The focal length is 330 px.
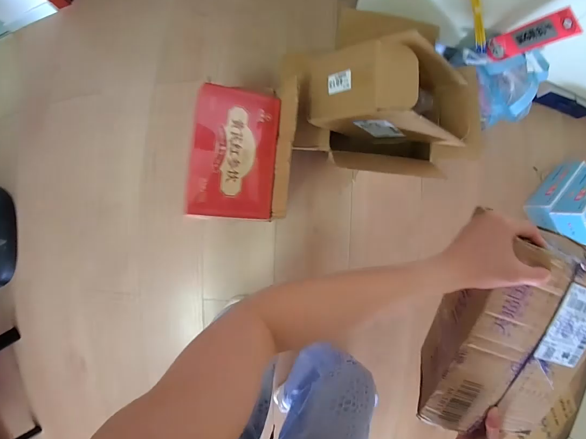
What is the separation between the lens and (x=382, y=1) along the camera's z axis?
59.6 centimetres

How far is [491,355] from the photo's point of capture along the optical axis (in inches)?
12.01

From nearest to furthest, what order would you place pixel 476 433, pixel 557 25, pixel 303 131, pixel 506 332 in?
pixel 506 332 → pixel 476 433 → pixel 557 25 → pixel 303 131

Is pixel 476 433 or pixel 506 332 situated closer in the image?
pixel 506 332

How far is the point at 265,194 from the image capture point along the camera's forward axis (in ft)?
2.107

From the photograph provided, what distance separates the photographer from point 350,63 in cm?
59.1

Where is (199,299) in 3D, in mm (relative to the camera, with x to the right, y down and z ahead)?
(-259, 216, 871)

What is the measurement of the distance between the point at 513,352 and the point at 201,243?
0.770m

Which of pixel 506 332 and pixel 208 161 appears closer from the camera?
pixel 506 332

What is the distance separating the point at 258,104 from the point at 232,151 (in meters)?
0.112

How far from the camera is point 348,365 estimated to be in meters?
0.500

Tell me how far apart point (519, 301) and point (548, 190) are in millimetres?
756

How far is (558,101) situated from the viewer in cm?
78.9

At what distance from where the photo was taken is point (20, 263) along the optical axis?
0.858 m

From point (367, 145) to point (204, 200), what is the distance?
482 mm

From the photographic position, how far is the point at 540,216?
2.531ft

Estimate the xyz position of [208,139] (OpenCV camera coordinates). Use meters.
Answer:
(-0.154, -0.149, 0.584)

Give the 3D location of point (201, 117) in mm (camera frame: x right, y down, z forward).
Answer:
(-172, -193, 585)

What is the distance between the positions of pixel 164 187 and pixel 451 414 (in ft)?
2.792

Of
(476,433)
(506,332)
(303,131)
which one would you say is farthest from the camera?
(303,131)

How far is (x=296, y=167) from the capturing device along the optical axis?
2.849 ft

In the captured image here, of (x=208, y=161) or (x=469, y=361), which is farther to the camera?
(x=208, y=161)

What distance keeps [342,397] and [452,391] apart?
0.180 meters
